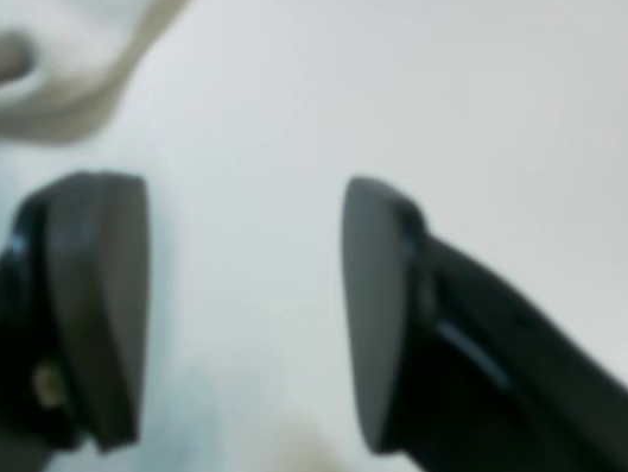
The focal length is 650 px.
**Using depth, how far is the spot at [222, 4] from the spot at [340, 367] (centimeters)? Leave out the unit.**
10.7

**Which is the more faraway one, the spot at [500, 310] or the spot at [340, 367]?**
spot at [340, 367]

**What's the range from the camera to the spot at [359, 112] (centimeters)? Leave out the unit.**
18.5

